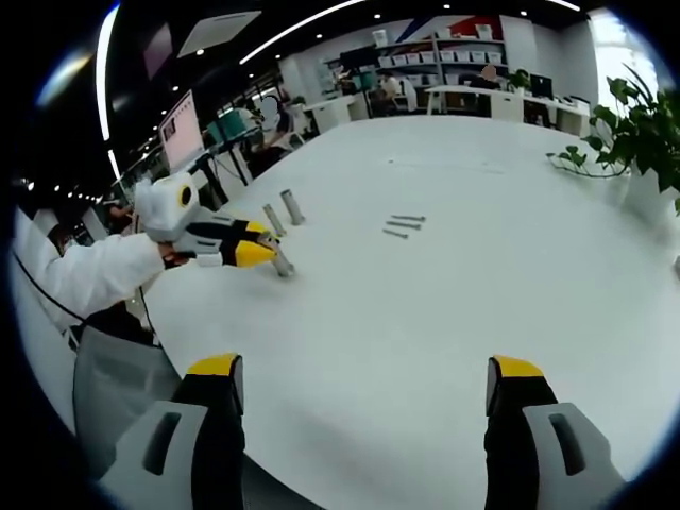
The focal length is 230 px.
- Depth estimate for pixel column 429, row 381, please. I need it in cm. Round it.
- 16 centimetres
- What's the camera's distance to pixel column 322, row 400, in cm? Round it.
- 17 centimetres
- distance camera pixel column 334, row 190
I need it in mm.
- 452 millimetres
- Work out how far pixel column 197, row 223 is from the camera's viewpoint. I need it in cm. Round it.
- 23 centimetres
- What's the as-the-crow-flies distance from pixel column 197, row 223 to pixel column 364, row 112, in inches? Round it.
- 158 inches
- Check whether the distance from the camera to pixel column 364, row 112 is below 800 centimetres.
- yes
